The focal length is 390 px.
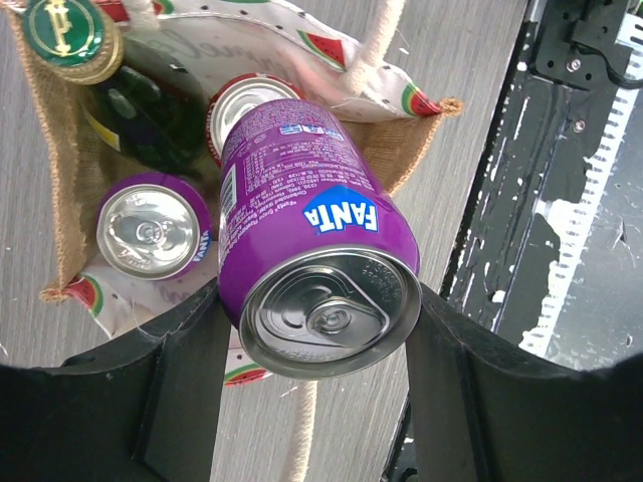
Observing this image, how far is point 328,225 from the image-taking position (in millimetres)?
103

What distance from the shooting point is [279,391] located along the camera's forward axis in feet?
1.237

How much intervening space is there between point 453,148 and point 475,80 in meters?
0.060

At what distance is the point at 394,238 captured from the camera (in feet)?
0.354

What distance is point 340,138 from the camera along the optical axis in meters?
0.147

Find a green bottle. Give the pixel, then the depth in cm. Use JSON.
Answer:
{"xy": [70, 40], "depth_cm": 12.8}

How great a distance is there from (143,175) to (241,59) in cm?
8.5

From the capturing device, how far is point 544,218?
37.9 cm

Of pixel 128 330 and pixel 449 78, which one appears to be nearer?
pixel 128 330

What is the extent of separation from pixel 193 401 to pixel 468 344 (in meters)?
0.069

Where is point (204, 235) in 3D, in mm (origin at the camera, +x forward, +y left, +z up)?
(229, 68, 4)

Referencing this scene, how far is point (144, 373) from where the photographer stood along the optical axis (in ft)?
0.237

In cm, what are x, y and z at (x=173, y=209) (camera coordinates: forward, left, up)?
(21.7, 8.2, 1.9)

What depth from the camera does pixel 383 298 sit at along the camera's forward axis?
0.370 feet

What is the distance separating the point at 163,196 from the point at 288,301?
137 millimetres

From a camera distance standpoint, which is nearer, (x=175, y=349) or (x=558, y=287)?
(x=175, y=349)

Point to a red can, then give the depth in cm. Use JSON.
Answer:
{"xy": [241, 95], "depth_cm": 21.0}

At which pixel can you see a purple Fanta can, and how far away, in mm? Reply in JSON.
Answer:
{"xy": [301, 231], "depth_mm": 103}

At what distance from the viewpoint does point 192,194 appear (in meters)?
0.225

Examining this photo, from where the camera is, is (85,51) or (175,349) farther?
(85,51)
